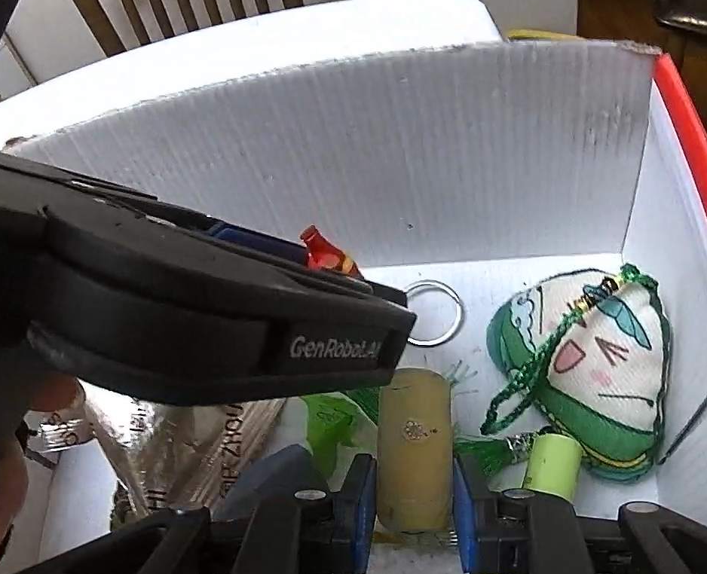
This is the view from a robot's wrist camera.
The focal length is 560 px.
Prompt: Next, the distance between the spot at pixel <346, 158> and the spot at pixel <683, 273>. Measure in metres.
Response: About 0.125 metres.

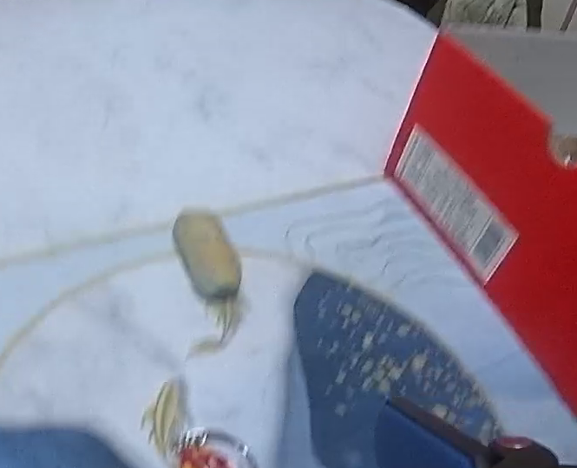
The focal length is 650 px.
Prompt: Next, the distance between the spot at pixel <468, 377> and the spot at pixel <379, 187>. Measure in metres.
Response: About 0.144 metres.

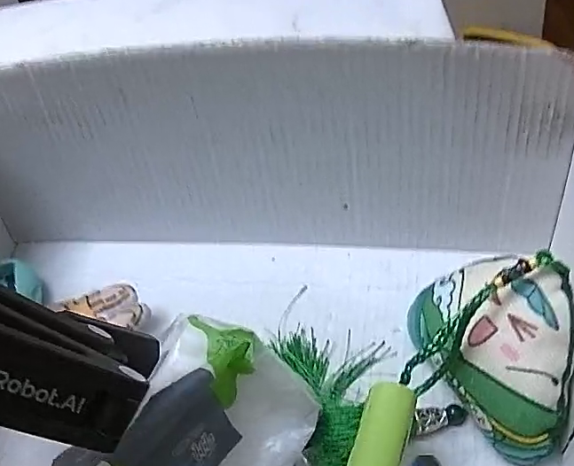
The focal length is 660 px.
Prompt: Next, the distance between the spot at pixel <168, 263> and the spot at pixel <421, 441>. Measure in metres.
Response: About 0.147 metres.

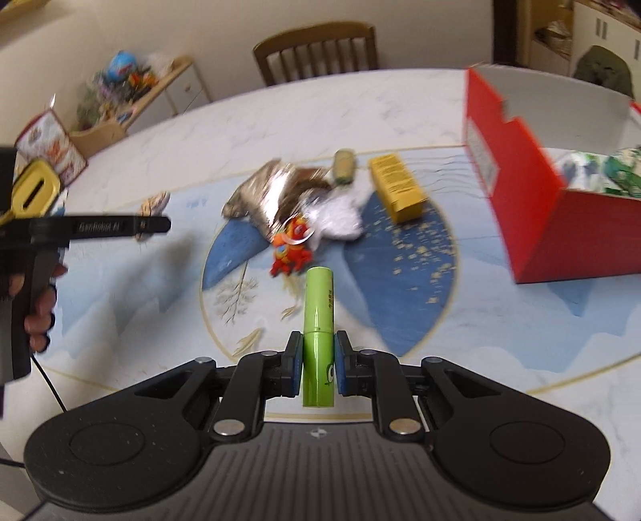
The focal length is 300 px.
Prompt: Next, the distance between the spot at pixel <390, 195> and the spot at pixel <471, 36>. Measure in metres.
Response: About 1.216 metres.

